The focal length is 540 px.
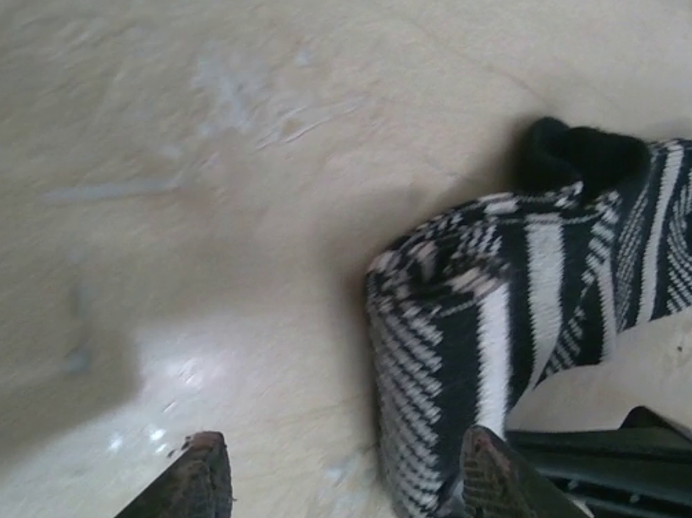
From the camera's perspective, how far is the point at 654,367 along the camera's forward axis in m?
0.292

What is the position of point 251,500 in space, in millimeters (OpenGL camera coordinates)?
(-24, -61, -133)

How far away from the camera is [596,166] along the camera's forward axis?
0.522 feet

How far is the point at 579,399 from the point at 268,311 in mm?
178

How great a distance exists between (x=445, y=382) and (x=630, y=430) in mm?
89

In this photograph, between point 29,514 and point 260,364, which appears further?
point 260,364

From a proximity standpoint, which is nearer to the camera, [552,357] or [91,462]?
[91,462]

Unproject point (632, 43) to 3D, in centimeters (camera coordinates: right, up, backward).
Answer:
(10.4, 7.9, -19.7)

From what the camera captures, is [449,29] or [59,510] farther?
[449,29]

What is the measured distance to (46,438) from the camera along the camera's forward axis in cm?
9.8

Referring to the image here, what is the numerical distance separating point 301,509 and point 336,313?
5.6 centimetres

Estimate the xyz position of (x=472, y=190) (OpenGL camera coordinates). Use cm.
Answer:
(3.7, 2.0, -15.9)

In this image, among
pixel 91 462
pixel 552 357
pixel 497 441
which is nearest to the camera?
pixel 497 441

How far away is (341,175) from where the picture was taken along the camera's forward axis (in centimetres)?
12.7

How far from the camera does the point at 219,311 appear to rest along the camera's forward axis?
115 mm

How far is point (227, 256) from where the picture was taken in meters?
0.113

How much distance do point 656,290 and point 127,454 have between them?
22.7cm

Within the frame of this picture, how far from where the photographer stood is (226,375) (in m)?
0.120

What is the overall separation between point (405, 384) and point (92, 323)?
0.071 m

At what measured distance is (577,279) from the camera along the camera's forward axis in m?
0.165

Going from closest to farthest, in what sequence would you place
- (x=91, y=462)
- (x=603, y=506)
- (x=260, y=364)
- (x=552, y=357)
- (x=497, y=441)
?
1. (x=497, y=441)
2. (x=91, y=462)
3. (x=260, y=364)
4. (x=603, y=506)
5. (x=552, y=357)

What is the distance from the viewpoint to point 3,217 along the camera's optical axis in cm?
8.6

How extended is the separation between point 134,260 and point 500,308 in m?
0.081
